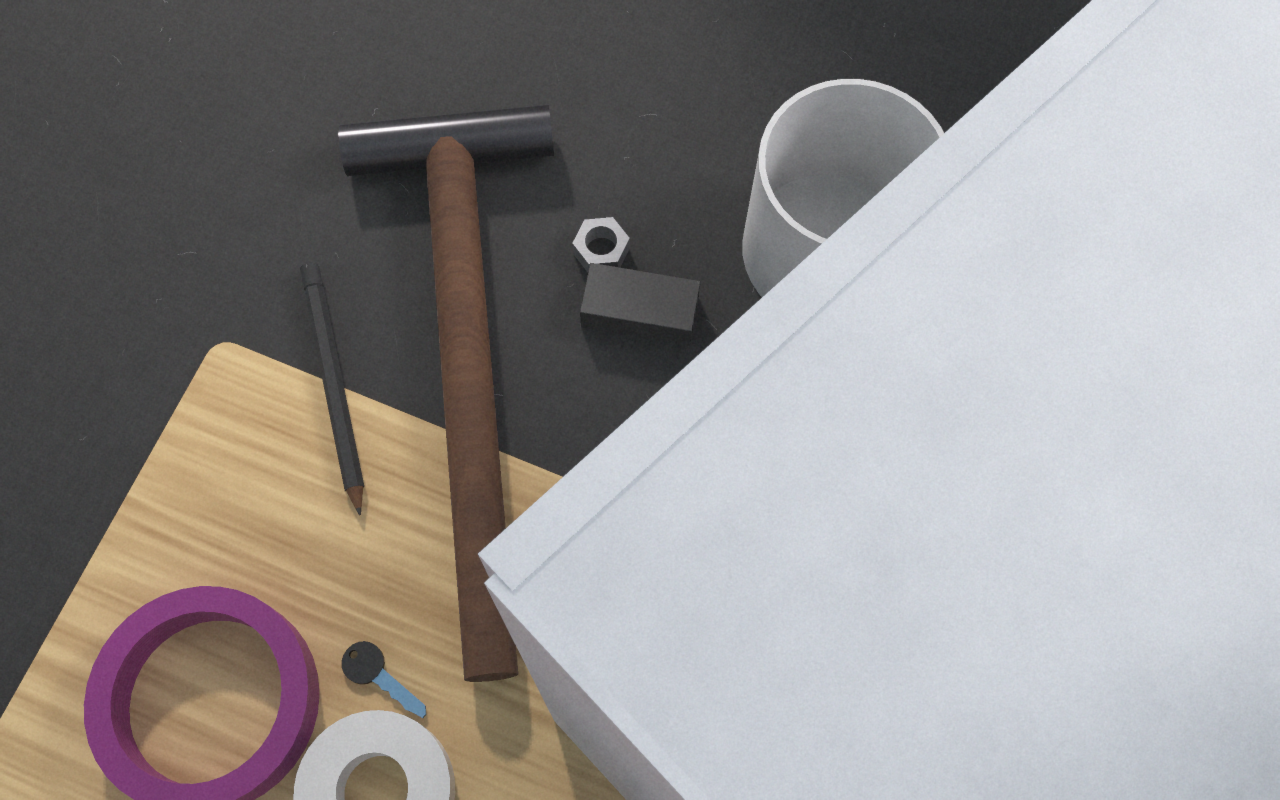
Tell me the distance from the viewpoint to the block seen at x=639, y=304. Report lengths in centimetres. Round it. About 66 centimetres.
At what distance from the camera does the nut seen at x=601, y=231 appear? Report lengths in centimetres. Round it. About 69 centimetres.
Does the surface at x=429, y=762 appear closer to the camera than the surface at x=794, y=179 in this picture? (yes/no) Yes.
what depth is the surface at x=881, y=72 at
Report lengths in centimetres. Round it. About 73 centimetres.
